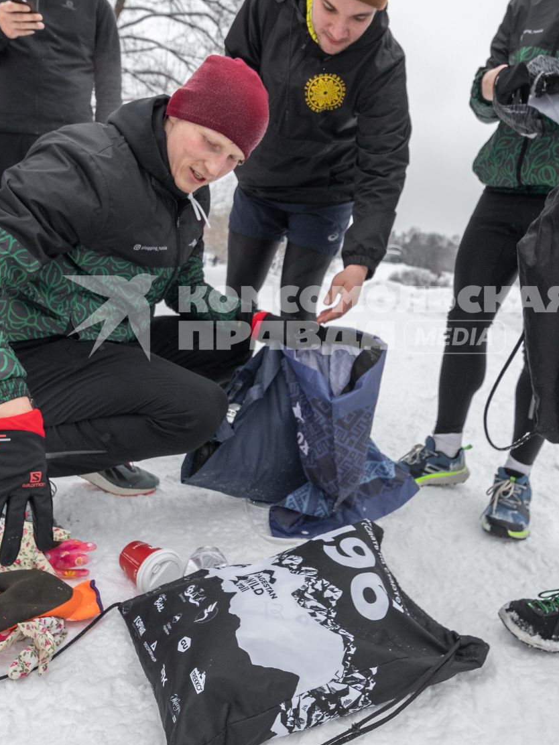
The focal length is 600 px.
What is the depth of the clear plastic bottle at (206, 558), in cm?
152.3
